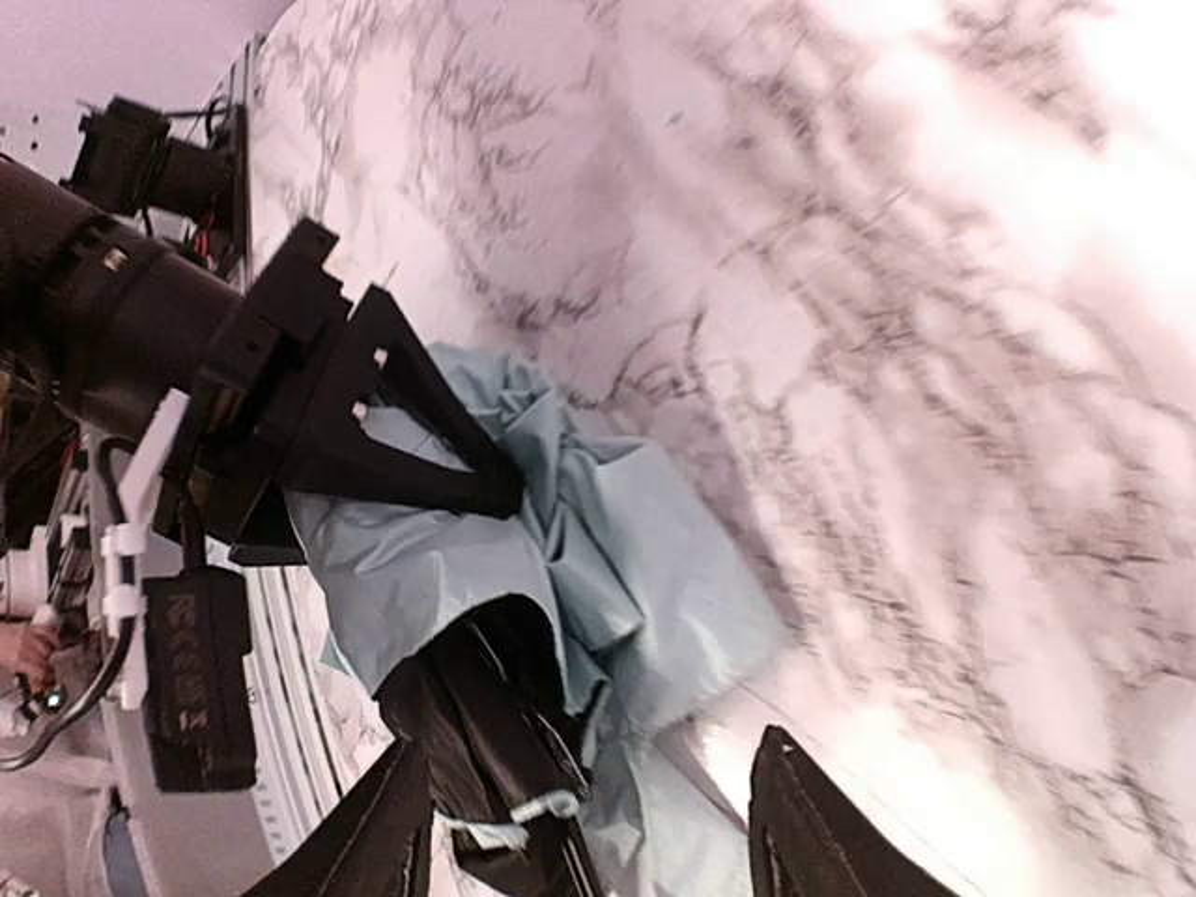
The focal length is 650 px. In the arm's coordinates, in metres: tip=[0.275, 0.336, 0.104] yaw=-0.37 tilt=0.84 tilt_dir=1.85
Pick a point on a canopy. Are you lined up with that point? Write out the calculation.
Canopy: pixel (634, 542)
Going straight down, the gripper lands at: (771, 675)
Gap right in the picture ≈ -0.029 m
Gap up in the picture ≈ 0.039 m
Picture right, in the arm's axes = (cos(yaw), sin(yaw)) = (cos(-0.37), sin(-0.37)) = (0.932, -0.362)
Picture up, in the arm's axes = (-sin(yaw), cos(yaw)) = (0.362, 0.932)
Move = gap right · picture right + gap up · picture up = -0.029 · (0.932, -0.362) + 0.039 · (0.362, 0.932) = (-0.013, 0.047) m
New position = tip + move = (0.275, 0.336) + (-0.013, 0.047) = (0.262, 0.383) m
Distance to move = √((-0.013)² + 0.047²) = 0.049 m
Lined up (within 0.02 m)? 0.049 ≥ 0.02, so no
